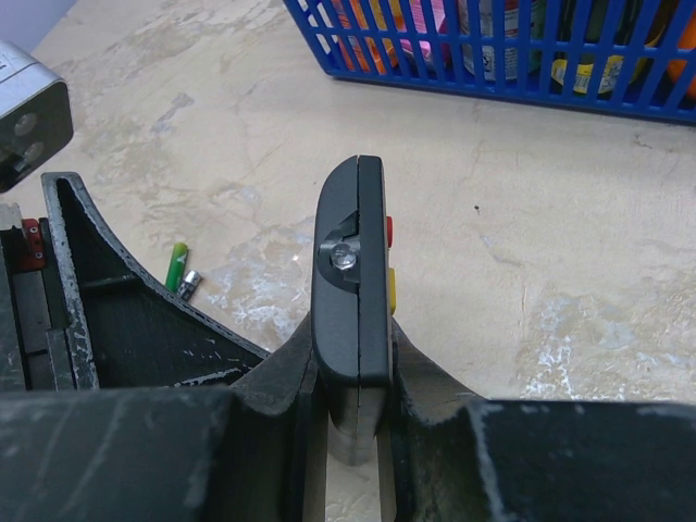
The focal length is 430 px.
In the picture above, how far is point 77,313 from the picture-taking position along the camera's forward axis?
0.12 m

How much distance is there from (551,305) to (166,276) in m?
0.27

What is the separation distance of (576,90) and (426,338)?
19.2 centimetres

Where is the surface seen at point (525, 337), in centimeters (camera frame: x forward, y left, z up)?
(23.5, -9.3, -3.9)

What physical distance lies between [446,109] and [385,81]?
6.0 centimetres

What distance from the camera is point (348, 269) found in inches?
3.04

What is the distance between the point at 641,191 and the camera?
0.839 feet

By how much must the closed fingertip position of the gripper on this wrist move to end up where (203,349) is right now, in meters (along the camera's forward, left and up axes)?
(0.003, 0.053, -0.011)

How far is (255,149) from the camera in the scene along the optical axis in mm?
372

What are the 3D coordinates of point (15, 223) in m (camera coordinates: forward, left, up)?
(0.134, 0.108, 0.014)

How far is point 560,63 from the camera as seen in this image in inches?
10.61

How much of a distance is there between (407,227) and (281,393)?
224mm

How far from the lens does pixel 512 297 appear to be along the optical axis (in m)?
0.25

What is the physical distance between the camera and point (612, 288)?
0.767ft

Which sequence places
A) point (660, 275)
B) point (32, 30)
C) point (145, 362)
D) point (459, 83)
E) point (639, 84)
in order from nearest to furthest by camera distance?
1. point (145, 362)
2. point (660, 275)
3. point (639, 84)
4. point (459, 83)
5. point (32, 30)

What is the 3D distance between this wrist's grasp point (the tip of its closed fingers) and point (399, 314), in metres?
0.12

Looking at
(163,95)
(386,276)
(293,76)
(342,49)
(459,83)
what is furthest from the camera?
(163,95)

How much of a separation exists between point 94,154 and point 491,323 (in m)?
0.43

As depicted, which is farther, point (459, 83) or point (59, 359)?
point (459, 83)

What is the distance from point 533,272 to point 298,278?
0.494 feet

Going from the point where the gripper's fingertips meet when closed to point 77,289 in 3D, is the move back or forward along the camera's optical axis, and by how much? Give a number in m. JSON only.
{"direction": "back", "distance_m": 0.024}

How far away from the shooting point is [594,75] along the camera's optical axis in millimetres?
262

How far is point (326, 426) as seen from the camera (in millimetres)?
101

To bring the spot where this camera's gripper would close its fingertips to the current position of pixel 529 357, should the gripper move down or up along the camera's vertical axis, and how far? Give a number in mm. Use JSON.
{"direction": "down", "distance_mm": 30}

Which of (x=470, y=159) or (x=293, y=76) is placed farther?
(x=293, y=76)

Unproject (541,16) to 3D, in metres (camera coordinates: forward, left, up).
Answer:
(0.252, -0.110, 0.149)

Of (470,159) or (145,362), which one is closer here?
(145,362)
